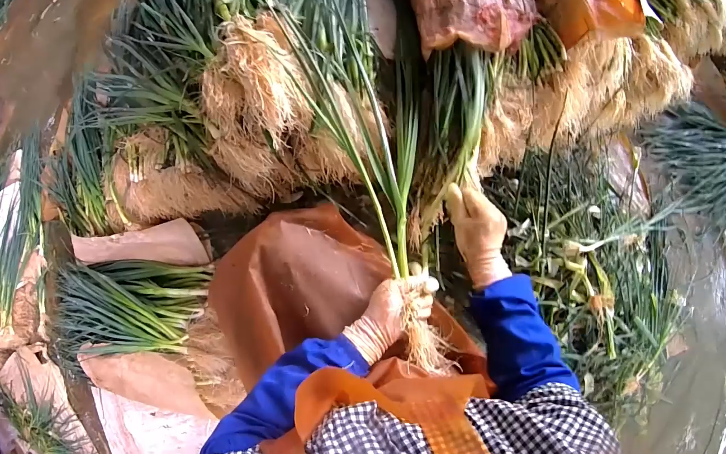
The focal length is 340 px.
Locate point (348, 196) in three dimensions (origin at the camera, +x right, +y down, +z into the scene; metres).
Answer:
(-0.037, -0.076, 0.867)

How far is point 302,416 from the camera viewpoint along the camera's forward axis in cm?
28.1

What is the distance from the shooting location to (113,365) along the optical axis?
2.531 feet

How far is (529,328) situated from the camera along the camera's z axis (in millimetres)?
412

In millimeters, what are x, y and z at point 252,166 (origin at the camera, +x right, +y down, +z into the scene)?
(-181, -102, 538)

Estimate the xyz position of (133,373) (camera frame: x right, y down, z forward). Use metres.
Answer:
(-0.677, 0.419, 0.774)

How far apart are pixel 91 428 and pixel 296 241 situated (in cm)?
136.1

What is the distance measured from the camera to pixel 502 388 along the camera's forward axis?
41.3 cm

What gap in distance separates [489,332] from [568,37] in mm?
561

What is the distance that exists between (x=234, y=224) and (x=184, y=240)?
15.0cm

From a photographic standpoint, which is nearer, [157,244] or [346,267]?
[346,267]

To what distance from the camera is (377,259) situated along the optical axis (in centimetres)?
56.0

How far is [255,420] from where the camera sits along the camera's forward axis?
0.358m

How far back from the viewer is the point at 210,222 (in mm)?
899

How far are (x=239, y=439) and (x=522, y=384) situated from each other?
36.5cm

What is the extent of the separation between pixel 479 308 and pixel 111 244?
3.027 ft

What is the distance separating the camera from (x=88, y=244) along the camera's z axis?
78.3cm

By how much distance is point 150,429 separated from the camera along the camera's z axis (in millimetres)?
868

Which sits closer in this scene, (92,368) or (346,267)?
(346,267)

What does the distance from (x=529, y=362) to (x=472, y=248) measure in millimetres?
176
